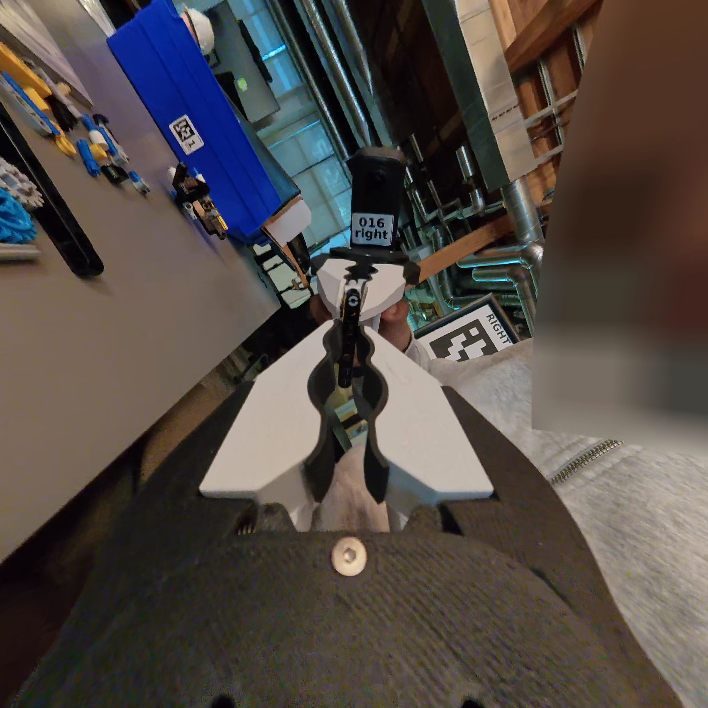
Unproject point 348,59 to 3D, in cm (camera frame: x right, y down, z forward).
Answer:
(-8.0, -413.6, 416.7)

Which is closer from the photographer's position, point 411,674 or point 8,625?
point 411,674

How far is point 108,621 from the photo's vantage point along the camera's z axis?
4.6 centimetres

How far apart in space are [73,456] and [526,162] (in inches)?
124.96

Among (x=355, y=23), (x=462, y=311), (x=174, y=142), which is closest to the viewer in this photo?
(x=174, y=142)

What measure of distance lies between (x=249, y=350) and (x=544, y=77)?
3.408 m

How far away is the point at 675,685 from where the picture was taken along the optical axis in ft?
0.348

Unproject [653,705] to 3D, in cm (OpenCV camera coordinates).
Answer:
(4.0, 4.6, 3.9)

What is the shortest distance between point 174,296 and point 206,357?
43mm

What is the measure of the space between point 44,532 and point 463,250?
3370mm

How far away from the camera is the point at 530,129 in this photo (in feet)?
9.070

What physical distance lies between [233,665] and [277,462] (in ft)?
0.113

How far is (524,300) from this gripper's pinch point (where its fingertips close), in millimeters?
3091

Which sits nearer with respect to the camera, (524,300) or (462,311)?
(462,311)

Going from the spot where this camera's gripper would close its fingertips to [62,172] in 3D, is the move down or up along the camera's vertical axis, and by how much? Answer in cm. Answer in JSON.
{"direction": "up", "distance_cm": 7.2}

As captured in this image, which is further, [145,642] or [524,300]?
[524,300]

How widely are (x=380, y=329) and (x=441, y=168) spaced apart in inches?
180.63

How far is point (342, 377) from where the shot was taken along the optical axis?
151 millimetres

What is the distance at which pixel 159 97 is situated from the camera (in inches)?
16.04

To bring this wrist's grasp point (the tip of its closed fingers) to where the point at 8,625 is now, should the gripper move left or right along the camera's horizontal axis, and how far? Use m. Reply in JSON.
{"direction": "left", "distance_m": 0.101}

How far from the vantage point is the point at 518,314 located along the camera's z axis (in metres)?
3.412

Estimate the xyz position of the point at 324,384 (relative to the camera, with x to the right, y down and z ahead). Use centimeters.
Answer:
(-1.0, 1.0, 10.1)

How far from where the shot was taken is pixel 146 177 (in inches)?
10.07

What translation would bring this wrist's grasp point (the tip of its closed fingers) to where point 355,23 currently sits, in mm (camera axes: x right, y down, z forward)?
(17, -4369, 3791)

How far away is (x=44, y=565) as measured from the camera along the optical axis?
0.336 feet

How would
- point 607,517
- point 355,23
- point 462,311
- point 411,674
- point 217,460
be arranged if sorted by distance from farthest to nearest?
1. point 355,23
2. point 462,311
3. point 607,517
4. point 217,460
5. point 411,674

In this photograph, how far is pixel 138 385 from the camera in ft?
0.373
